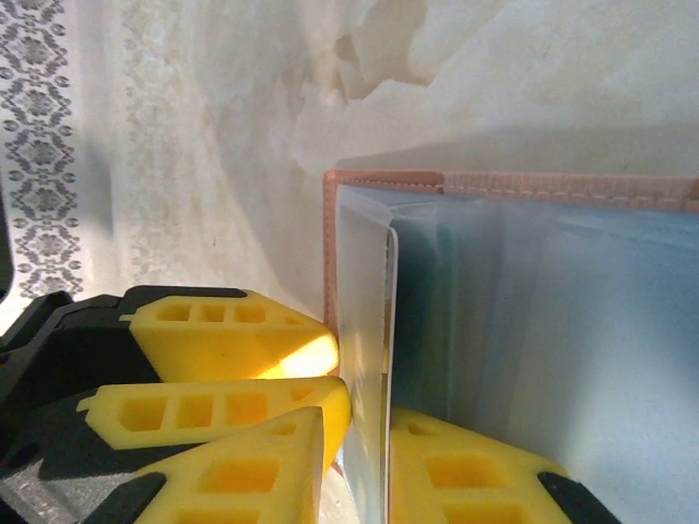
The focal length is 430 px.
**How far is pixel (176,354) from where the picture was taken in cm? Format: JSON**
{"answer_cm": 13.2}

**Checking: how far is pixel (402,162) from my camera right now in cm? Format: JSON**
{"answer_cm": 11.7}

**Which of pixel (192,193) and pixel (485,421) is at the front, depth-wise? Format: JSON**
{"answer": "pixel (485,421)"}

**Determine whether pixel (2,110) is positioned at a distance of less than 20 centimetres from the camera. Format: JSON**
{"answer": false}

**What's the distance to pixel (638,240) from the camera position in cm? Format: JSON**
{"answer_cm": 6.9}

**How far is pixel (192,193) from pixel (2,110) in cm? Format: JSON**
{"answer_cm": 41.9}

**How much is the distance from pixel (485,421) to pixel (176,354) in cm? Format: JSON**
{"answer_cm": 9.2}

